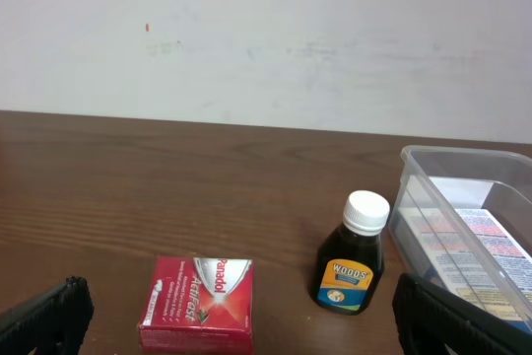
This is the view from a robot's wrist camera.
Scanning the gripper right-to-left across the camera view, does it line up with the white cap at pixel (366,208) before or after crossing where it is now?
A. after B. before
B.
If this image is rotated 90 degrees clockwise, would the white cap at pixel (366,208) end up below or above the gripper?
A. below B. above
A.
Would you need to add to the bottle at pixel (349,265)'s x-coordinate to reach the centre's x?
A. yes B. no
B.
